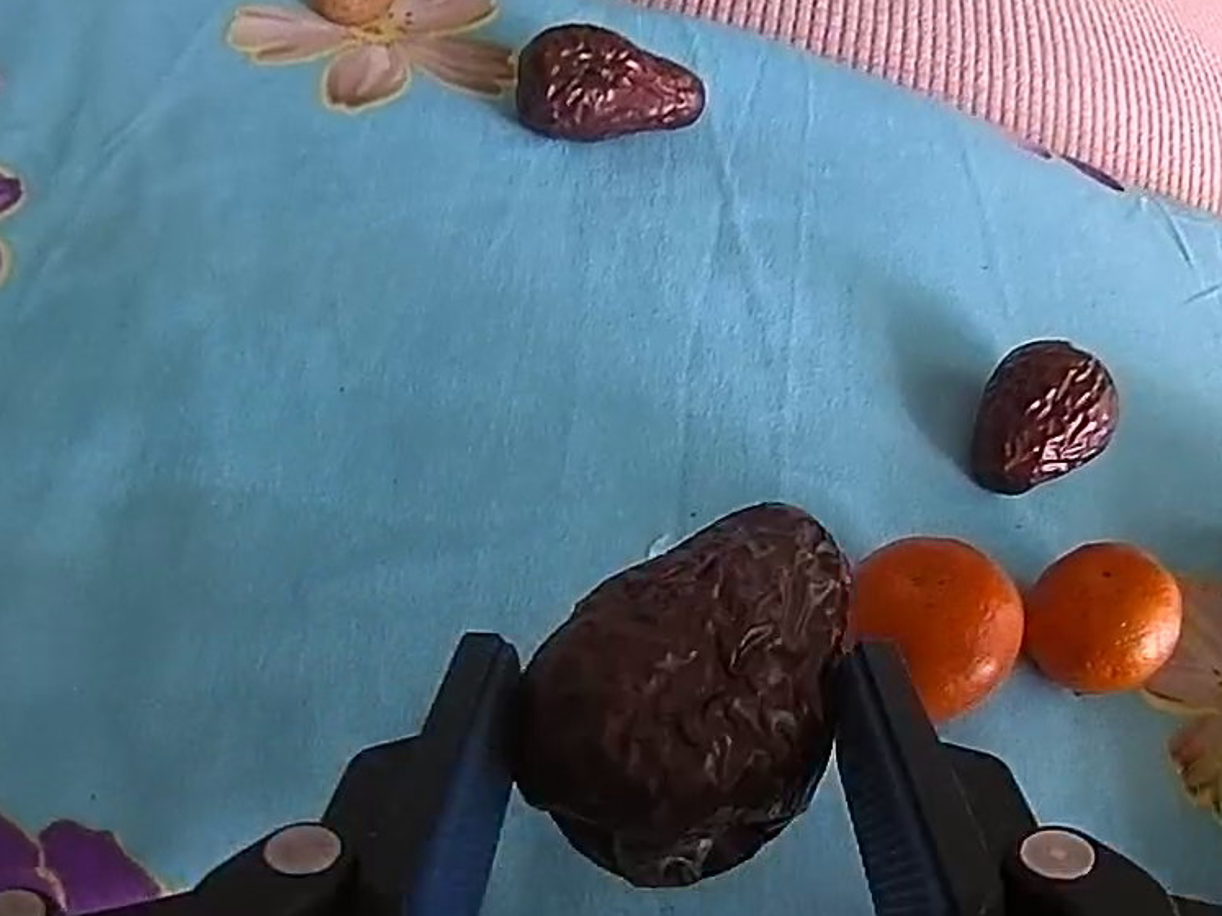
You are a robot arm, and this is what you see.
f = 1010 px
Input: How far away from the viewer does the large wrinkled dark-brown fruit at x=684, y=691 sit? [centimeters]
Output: 10.3 centimeters
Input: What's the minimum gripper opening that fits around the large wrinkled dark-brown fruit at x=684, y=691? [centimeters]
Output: 3.5 centimeters
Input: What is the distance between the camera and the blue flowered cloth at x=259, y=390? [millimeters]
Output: 198 millimeters
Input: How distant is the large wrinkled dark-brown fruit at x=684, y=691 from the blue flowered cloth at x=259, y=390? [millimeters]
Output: 133 millimeters
